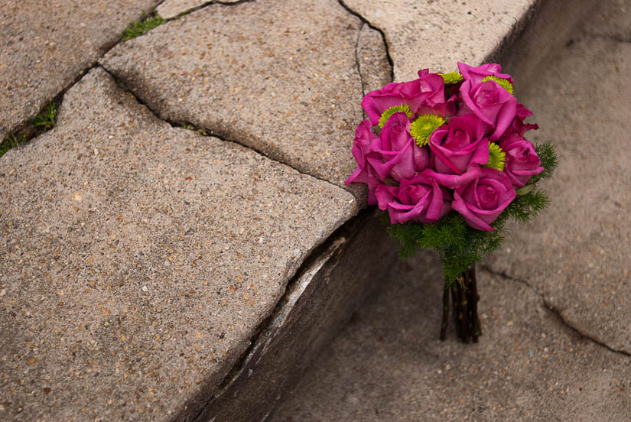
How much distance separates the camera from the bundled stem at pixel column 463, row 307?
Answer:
roughly 37.2 inches
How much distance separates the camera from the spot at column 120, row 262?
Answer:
roughly 33.1 inches
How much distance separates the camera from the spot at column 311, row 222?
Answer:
roughly 33.6 inches
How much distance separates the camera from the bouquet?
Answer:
roughly 28.7 inches
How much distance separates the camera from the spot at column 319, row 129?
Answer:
roughly 35.6 inches
